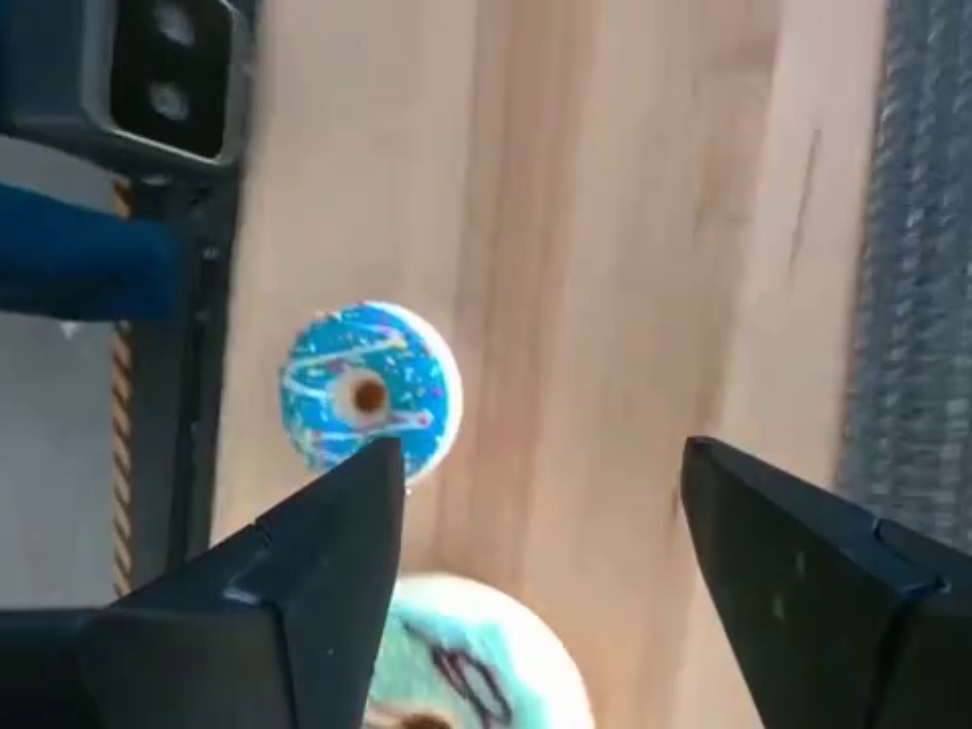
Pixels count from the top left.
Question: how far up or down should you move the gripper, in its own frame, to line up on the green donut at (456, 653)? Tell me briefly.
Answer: 6 centimeters down in the wrist view.

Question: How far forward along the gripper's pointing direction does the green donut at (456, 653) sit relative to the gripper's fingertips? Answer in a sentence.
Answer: That'd be 3 centimeters.

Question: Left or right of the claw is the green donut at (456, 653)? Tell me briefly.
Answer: Should be left.

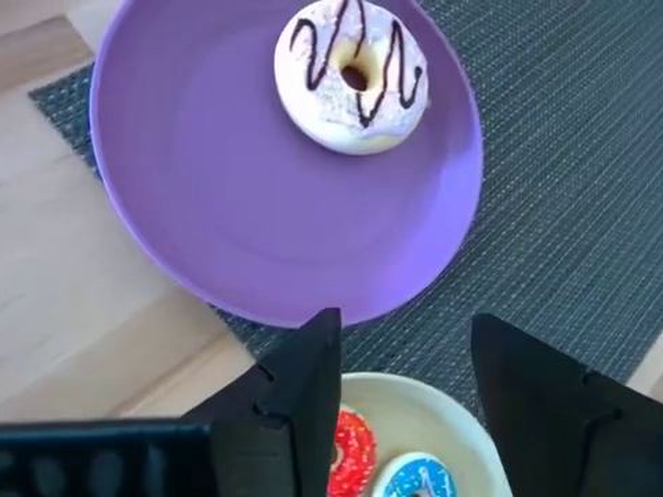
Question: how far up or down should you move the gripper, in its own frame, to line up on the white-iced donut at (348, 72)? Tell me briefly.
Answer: 6 centimeters up in the wrist view.

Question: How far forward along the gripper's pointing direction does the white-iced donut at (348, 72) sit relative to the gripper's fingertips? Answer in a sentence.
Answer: That'd be 16 centimeters.

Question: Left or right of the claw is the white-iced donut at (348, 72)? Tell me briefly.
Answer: Should be left.

